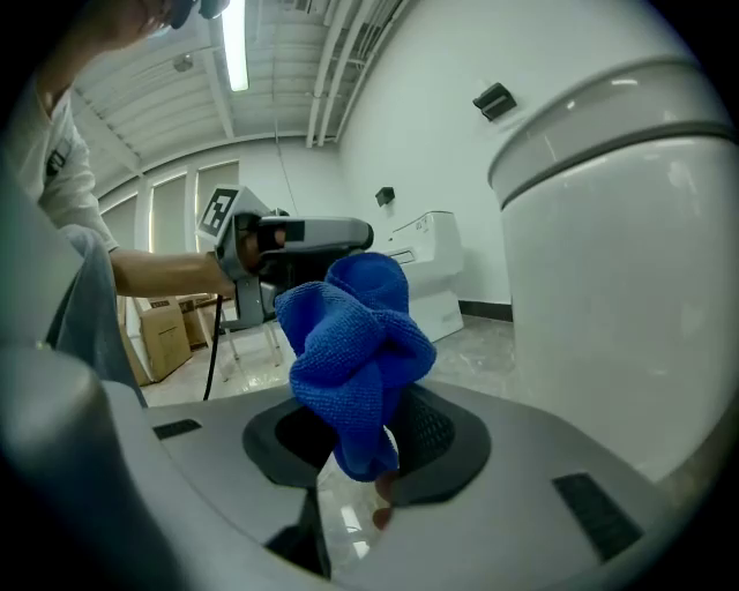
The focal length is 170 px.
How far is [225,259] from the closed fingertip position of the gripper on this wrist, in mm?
154

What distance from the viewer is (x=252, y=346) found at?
4.156 feet

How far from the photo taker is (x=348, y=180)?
2181mm

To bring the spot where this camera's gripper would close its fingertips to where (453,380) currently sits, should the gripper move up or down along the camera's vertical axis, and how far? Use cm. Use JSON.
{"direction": "down", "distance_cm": 22.7}

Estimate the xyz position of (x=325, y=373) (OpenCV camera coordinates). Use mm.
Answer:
(-18, 31, 63)

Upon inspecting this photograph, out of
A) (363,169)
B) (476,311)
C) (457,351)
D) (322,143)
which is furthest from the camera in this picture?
(322,143)

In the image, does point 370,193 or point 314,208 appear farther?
point 314,208

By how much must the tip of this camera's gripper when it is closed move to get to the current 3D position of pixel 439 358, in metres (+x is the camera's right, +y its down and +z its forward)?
(0.283, 0.207, 0.545)

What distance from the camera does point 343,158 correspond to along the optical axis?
2.147 metres

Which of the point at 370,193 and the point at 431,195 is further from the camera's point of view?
the point at 370,193

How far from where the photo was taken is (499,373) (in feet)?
1.490

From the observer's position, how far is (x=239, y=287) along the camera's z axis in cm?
15.4

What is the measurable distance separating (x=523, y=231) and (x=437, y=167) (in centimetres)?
113.3

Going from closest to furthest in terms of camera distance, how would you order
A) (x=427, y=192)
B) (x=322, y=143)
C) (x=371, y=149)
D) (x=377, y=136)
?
(x=427, y=192) → (x=377, y=136) → (x=371, y=149) → (x=322, y=143)

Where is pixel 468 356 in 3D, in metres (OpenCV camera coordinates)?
(0.381, 0.243, 0.608)

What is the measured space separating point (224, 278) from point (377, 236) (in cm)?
181.1

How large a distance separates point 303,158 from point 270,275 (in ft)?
9.491

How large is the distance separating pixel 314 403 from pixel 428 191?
130.1cm

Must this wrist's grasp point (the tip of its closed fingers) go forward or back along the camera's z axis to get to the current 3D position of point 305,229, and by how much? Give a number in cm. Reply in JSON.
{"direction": "forward", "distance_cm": 3.4}

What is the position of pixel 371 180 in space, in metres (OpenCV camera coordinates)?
(0.006, -1.208, 1.662)

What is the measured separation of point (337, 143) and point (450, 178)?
2.334m

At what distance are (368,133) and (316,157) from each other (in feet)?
3.689

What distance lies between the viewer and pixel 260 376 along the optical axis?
0.742 metres

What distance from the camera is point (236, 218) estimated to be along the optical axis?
13.0 cm

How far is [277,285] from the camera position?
0.549 feet

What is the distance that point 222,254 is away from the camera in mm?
132
